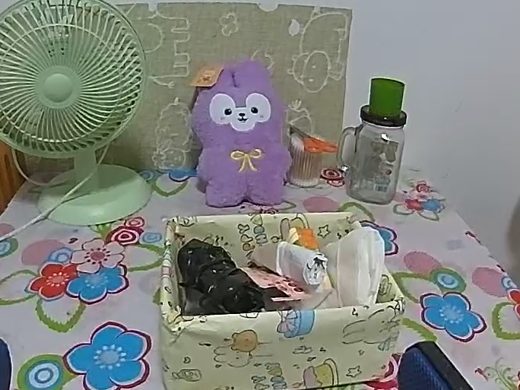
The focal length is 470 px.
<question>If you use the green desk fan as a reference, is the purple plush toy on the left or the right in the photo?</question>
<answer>Right</answer>
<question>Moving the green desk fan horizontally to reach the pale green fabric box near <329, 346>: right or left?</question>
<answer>Right</answer>
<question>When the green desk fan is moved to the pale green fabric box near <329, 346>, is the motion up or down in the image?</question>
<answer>Down</answer>
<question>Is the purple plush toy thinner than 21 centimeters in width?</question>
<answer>Yes</answer>
